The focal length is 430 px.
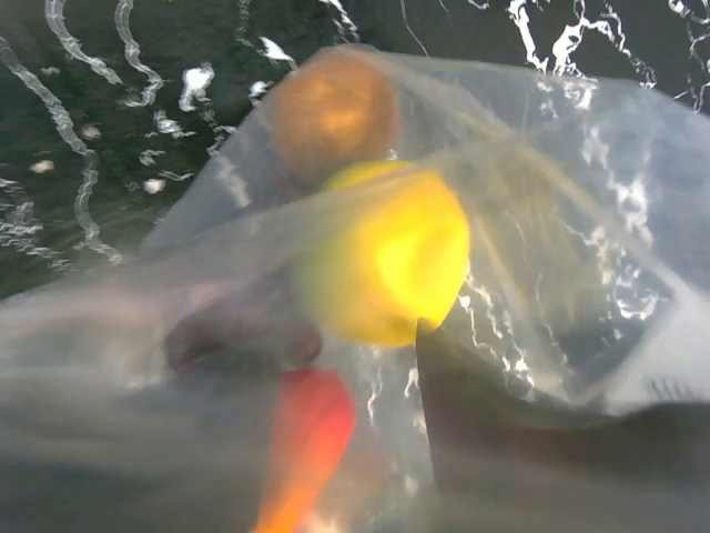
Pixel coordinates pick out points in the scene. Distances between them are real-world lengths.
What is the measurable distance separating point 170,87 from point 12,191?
8.8 centimetres

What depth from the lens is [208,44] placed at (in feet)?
0.69

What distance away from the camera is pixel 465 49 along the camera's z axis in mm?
244

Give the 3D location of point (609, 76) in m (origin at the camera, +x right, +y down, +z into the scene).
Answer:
(0.162, -0.124, 0.274)

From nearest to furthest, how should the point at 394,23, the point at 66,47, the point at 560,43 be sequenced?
the point at 66,47 < the point at 394,23 < the point at 560,43

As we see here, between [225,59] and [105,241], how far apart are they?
0.11 m

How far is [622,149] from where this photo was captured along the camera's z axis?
0.27 meters

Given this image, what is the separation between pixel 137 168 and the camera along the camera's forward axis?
0.695 feet

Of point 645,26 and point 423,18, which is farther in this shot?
point 645,26

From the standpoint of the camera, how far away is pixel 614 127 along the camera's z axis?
0.27 m

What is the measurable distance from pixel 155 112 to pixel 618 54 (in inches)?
10.97

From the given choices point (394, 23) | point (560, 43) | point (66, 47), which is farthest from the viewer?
point (560, 43)

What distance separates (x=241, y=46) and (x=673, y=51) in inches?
10.95

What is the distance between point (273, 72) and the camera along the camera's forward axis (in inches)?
8.65

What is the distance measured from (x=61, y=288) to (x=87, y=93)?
94 mm

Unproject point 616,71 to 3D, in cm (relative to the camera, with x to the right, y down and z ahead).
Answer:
(16.7, -12.8, 27.5)

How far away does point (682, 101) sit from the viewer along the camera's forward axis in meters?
0.29

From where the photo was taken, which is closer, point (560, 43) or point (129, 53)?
point (129, 53)

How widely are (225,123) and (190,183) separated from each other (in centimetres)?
3.5

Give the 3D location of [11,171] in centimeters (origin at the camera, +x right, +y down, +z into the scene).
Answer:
(-16.0, -4.6, 19.8)

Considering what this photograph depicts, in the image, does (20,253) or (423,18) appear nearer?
(20,253)

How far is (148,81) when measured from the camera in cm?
20.5

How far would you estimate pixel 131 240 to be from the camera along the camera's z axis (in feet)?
0.71
